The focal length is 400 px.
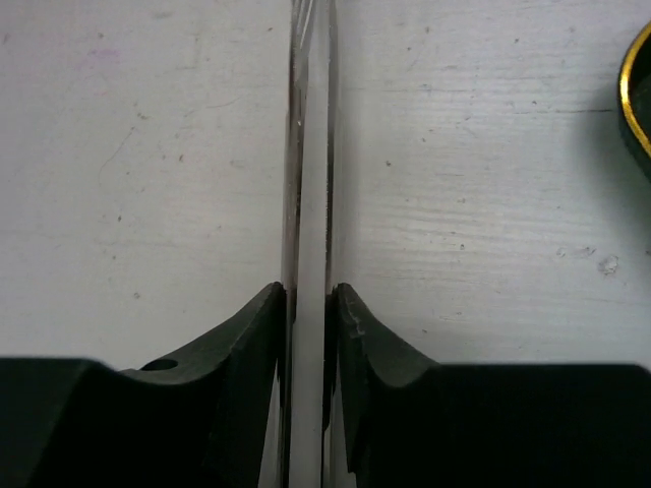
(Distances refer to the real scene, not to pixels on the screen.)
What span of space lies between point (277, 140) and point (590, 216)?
124mm

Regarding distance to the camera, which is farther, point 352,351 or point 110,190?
point 110,190

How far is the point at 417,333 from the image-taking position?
0.480ft

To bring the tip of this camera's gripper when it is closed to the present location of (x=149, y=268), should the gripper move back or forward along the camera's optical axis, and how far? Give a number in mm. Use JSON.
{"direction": "forward", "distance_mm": 29}

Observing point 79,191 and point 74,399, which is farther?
point 79,191

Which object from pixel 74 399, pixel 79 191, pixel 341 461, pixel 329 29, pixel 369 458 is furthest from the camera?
pixel 79 191

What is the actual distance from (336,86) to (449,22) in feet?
0.171

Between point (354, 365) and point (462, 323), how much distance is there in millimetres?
76

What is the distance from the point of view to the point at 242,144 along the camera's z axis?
0.176 m

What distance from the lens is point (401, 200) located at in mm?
155

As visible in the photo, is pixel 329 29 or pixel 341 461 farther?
pixel 329 29

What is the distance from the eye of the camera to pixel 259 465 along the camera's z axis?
105 millimetres

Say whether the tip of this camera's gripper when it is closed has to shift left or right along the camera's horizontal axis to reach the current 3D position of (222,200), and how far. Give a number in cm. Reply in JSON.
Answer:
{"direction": "left", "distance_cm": 3.9}

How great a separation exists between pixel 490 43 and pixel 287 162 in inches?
3.69

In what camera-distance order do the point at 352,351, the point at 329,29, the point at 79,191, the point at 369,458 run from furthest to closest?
the point at 79,191 > the point at 329,29 > the point at 352,351 > the point at 369,458

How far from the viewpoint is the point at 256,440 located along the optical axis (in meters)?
0.100

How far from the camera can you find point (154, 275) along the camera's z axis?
0.178 meters

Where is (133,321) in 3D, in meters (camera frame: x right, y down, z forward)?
(-0.086, 0.032, 0.177)

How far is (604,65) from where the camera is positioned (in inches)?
5.66

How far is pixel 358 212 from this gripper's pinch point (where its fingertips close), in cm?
3.8

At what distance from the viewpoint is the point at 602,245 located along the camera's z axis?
0.444ft

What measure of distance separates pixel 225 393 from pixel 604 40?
17.5cm

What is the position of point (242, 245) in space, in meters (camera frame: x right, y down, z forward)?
(-0.035, -0.002, 0.169)

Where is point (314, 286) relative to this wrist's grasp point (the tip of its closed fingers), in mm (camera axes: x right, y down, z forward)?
(2, -2, 8)

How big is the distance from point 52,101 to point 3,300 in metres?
0.106

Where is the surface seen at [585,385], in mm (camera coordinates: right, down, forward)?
(22, 11, 33)

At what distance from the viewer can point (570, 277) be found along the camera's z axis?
0.137 m
